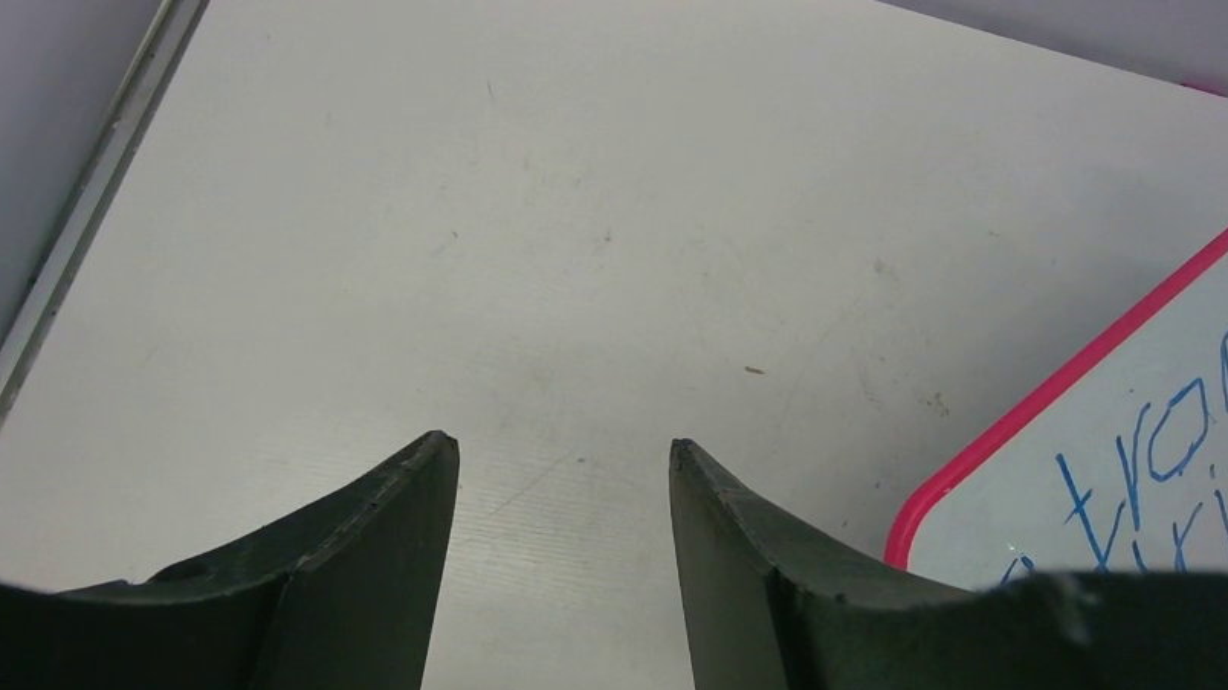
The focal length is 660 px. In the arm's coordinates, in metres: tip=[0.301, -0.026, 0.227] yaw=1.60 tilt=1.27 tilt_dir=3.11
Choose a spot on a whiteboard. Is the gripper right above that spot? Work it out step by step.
Whiteboard: pixel (1086, 487)
Going straight down, the gripper lands at: (498, 555)
Error right in the picture ~ 0.205 m
Error up in the picture ~ 0.012 m
Picture right, in the arm's axes = (cos(yaw), sin(yaw)) = (cos(1.60), sin(1.60)) = (-0.029, 1.000)
Picture up, in the arm's axes = (-sin(yaw), cos(yaw)) = (-1.000, -0.029)
Move = error right * picture right + error up * picture up = 0.205 * (-0.029, 1.000) + 0.012 * (-1.000, -0.029) = (-0.018, 0.205) m
New position = tip + move = (0.301, -0.026) + (-0.018, 0.205) = (0.283, 0.179) m
Distance to move = sqrt((-0.018)**2 + 0.205**2) = 0.206 m
Lined up (within 0.02 m)? 0.206 >= 0.02, so no
